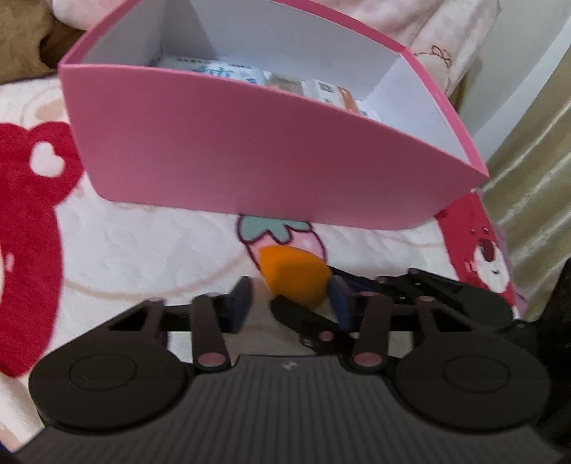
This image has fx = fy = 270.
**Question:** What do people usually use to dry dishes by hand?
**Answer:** A dish towel.

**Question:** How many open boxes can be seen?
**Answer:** There is one open box.

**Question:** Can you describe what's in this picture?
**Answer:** A black gripper is holding a small orange object over a white and red patterned cloth, next to an open pink box with a few items inside.

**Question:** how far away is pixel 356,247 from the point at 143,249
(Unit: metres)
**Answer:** 0.163 metres.

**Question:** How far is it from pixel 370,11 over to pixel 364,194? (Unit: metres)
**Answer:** 0.252 metres.

